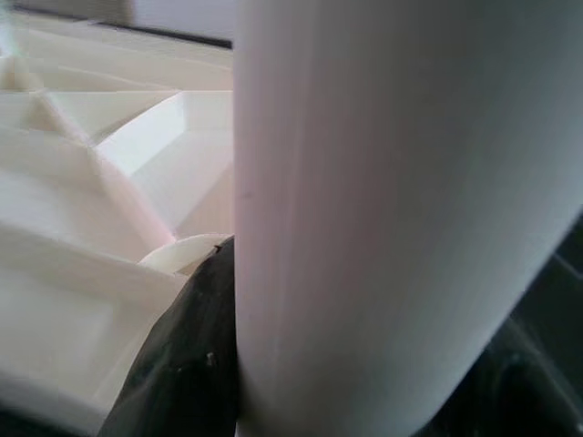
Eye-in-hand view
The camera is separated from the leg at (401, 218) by 5 cm.
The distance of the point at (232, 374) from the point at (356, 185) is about 4 cm.
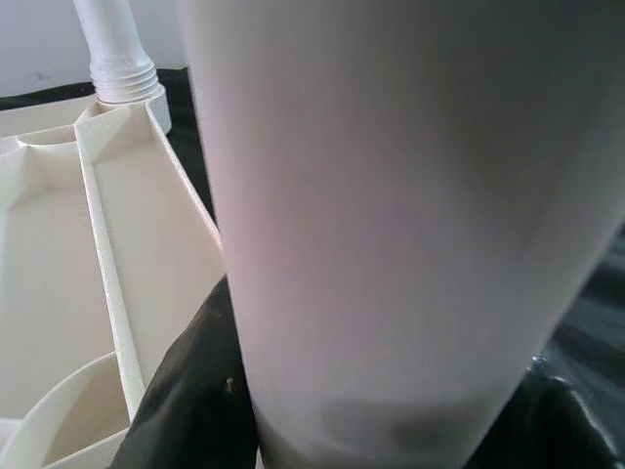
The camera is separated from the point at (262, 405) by 6 cm.
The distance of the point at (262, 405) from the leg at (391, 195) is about 4 cm.
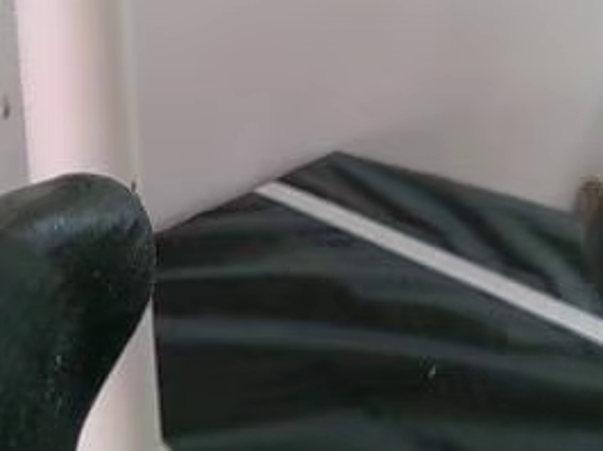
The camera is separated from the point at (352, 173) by 80 cm.
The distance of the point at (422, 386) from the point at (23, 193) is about 47 cm.
